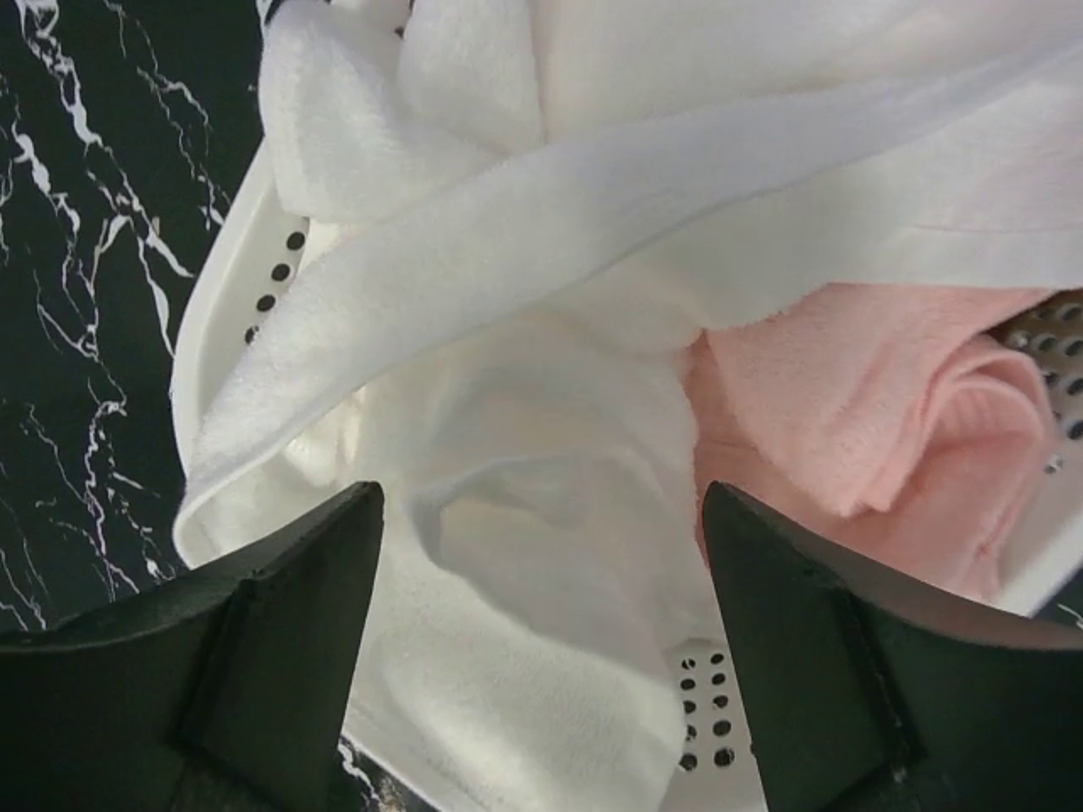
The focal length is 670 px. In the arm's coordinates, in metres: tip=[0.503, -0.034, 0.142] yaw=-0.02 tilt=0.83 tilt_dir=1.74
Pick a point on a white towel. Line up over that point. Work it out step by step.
White towel: at (554, 186)
Spot straight below the gripper: (563, 479)
Offset right in the image ≈ 0.005 m
Offset up in the image ≈ 0.069 m
Image right, in the arm's axes = (cos(yaw), sin(yaw)) = (cos(-0.02), sin(-0.02)) = (1.000, -0.020)
Image up, in the arm's axes = (-sin(yaw), cos(yaw)) = (0.020, 1.000)
Move = offset right × image right + offset up × image up = 0.005 × (1.000, -0.020) + 0.069 × (0.020, 1.000) = (0.006, 0.069) m
Goal = tip + move = (0.503, -0.034) + (0.006, 0.069) = (0.509, 0.035) m
Length of the move = √(0.006² + 0.069²) = 0.069 m
Lined up already (within 0.02 m)? 0.069 ≥ 0.02, so no
